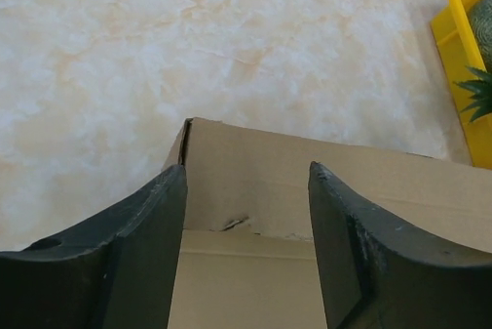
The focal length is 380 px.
[request] In terms of the image's left and right, which way does the yellow tray @ 490,150 go to reach the cardboard @ 246,173?
[reply] left
[request] Along the gripper's pointing axis, does a displacement of 0.5 inches bring the fingertips beyond the plane level with the cardboard @ 246,173? True or false?
[reply] false
[request] Which way, closer to the camera or farther from it, must the cardboard @ 246,173 be carried to arrive at the yellow tray @ 490,150?
[reply] farther
